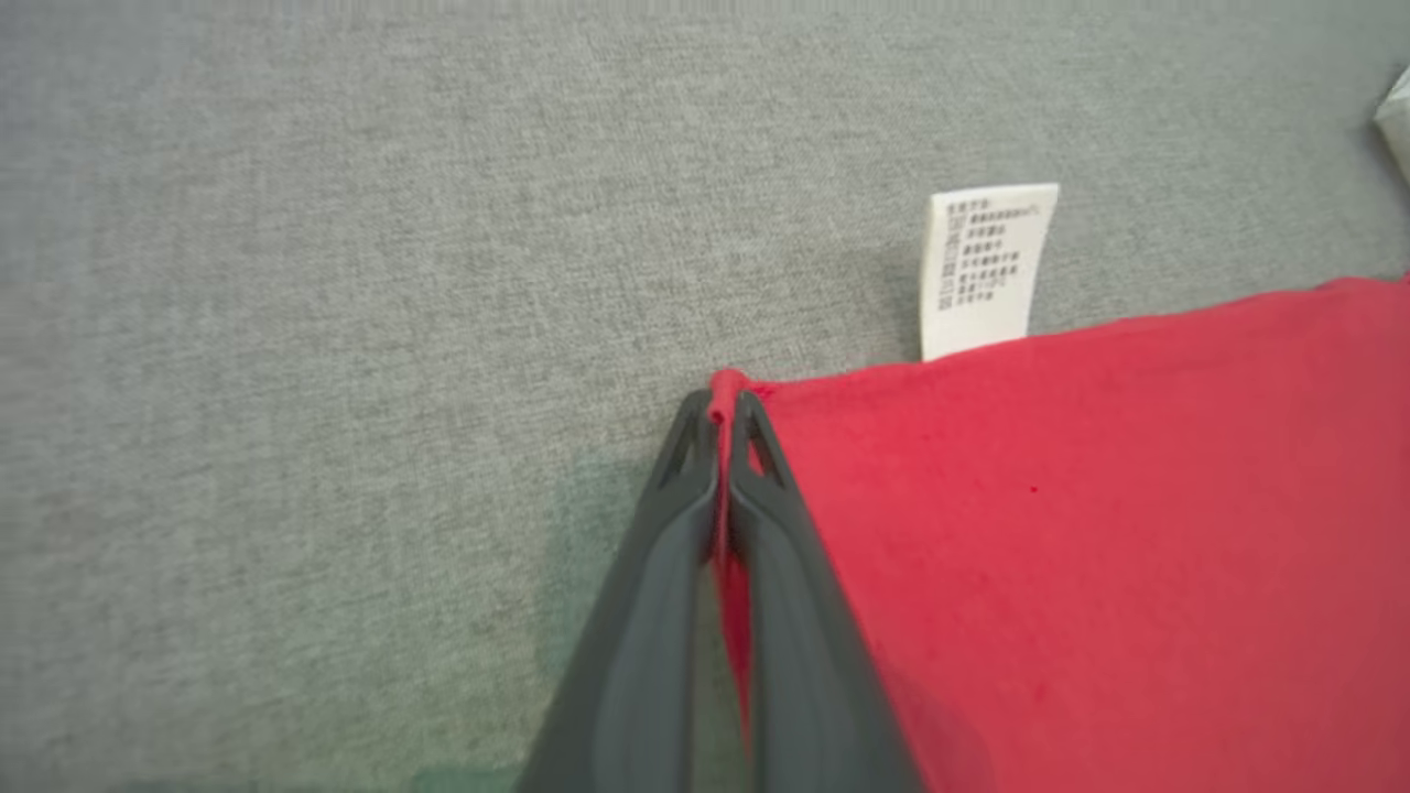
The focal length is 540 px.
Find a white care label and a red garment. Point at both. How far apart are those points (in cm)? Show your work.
White care label: at (986, 224), depth ~ 10.3 cm
Red garment: at (1108, 497), depth ~ 10.9 cm
Offset in the image plane ~ 6.2 cm
Depth offset = 10.9 - 10.3 = 0.6 cm
Distance = sqrt(offset in the image plane**2 + depth offset**2) = sqrt(6.2**2 + 0.6**2) = 6.2 cm
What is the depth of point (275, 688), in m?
0.079
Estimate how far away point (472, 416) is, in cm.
9.5
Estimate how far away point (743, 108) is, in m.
0.128
